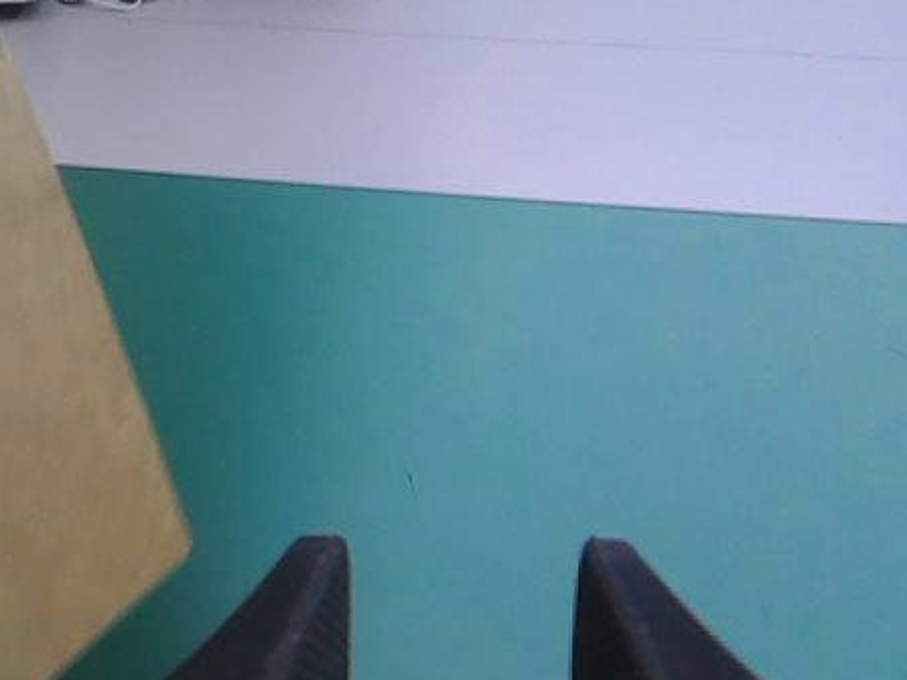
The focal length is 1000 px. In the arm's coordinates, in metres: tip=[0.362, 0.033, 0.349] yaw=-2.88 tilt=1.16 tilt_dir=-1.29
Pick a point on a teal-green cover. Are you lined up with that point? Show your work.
Teal-green cover: at (656, 370)
Spot straight below the gripper: below the picture
Gap right in the picture ≈ 0.094 m
Gap up in the picture ≈ 0.290 m
Picture right, in the arm's axes = (cos(yaw), sin(yaw)) = (cos(-2.88), sin(-2.88)) = (-0.966, -0.259)
Picture up, in the arm's axes = (-sin(yaw), cos(yaw)) = (0.259, -0.966)
Move = gap right * picture right + gap up * picture up = 0.094 * (-0.966, -0.259) + 0.290 * (0.259, -0.966) = (-0.016, -0.304) m
Target = tip + move = (0.362, 0.033) + (-0.016, -0.304) = (0.346, -0.271) m
Distance to move = sqrt((-0.016)^2 + (-0.304)^2) = 0.304 m
Lined up (within 0.02 m)? 0.304 >= 0.02, so no
